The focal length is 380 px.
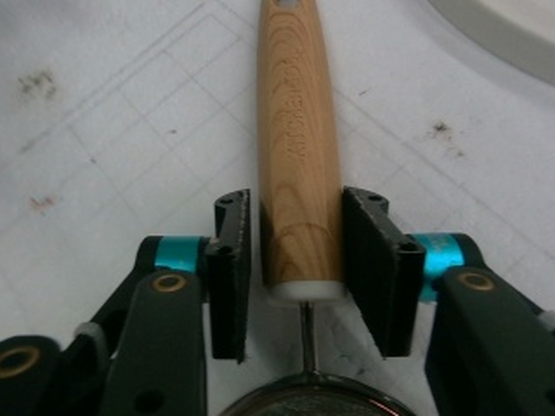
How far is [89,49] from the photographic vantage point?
0.155m

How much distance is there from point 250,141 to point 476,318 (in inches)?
3.51

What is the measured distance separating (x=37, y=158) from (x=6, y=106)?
0.034m

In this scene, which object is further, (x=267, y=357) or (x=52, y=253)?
(x=52, y=253)

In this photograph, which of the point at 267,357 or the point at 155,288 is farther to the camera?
the point at 267,357

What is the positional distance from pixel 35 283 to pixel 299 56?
0.113 m

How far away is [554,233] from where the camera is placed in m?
0.103

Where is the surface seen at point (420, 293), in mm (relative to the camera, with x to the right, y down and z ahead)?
(25, 15, 68)

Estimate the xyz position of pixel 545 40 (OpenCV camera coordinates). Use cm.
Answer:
(7.6, -4.8, 11.1)

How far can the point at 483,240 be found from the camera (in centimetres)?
10.5

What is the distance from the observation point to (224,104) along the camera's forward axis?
0.134 metres

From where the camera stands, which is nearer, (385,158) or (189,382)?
(189,382)

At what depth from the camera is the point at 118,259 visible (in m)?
0.120

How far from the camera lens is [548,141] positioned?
4.41 inches

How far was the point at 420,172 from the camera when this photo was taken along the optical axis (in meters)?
0.115

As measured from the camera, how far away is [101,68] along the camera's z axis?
5.91 inches

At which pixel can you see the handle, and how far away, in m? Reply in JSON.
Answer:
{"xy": [299, 156], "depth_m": 0.102}

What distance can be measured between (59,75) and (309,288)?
0.456ft
